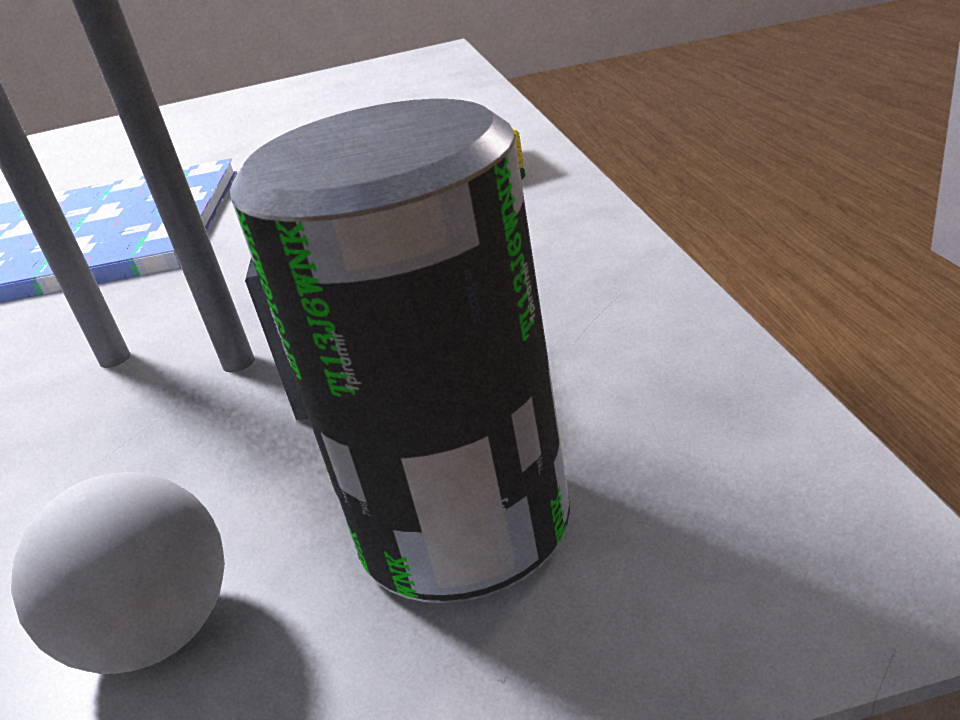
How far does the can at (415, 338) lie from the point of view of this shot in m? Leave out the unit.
0.18
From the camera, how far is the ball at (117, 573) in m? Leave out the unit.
0.20
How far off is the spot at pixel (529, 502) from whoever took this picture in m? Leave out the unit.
0.21
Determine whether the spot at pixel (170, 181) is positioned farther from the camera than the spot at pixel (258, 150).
yep
